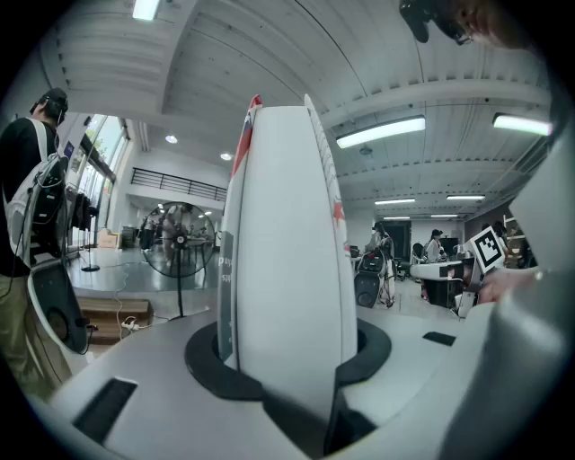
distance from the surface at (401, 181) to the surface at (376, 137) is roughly 2.48 m
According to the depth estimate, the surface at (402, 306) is 1.94 m from the camera.
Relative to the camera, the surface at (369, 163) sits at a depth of 2.59 m.
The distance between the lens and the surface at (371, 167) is 2.72 m.
